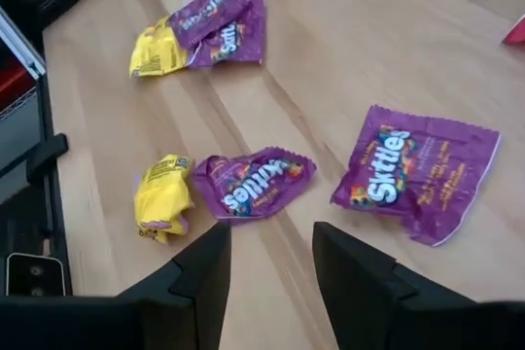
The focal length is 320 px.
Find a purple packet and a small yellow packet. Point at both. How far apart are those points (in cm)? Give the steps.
Purple packet: at (423, 156), depth: about 18.1 cm
Small yellow packet: at (161, 194), depth: about 22.0 cm
Gap across the image: about 16.3 cm
Depth gap = 22.0 - 18.1 = 3.9 cm
Distance = sqrt(gap across the image^2 + depth gap^2) = sqrt(16.3^2 + 3.9^2) = 16.8 cm
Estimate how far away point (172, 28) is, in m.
0.32
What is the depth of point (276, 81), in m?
0.26
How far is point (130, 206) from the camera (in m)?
0.27
